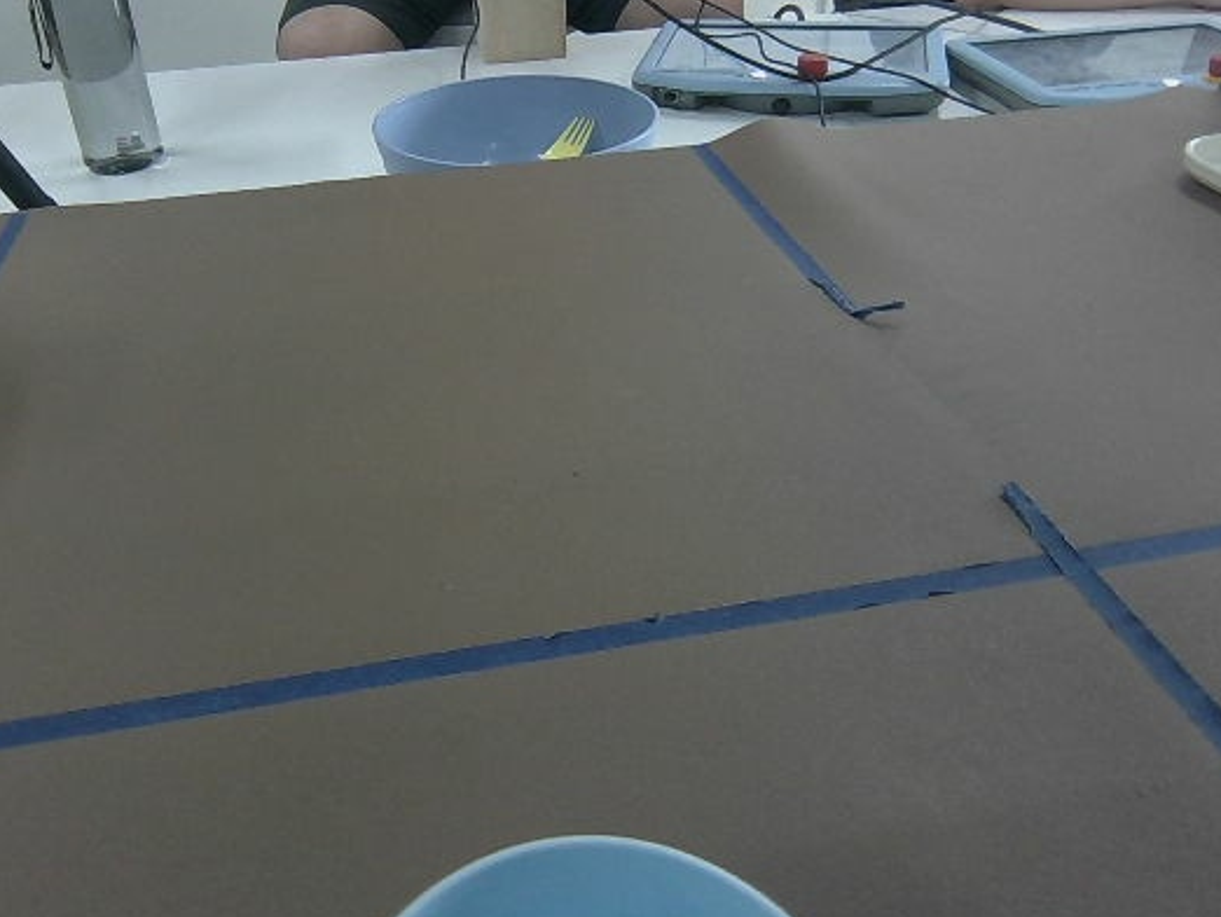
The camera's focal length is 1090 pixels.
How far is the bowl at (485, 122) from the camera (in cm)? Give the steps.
Physical span ~ 19.6 cm
Opposite edges: (373, 133), (654, 105)
Span in pixels = sqrt((654 - 373)**2 + (133 - 105)**2) = 282 px
Distance = focal length * physical span / span in pixels = 1090 * 19.6 / 282 = 75.8 cm
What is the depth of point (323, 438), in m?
0.42
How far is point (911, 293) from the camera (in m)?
0.50
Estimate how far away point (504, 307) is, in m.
0.50
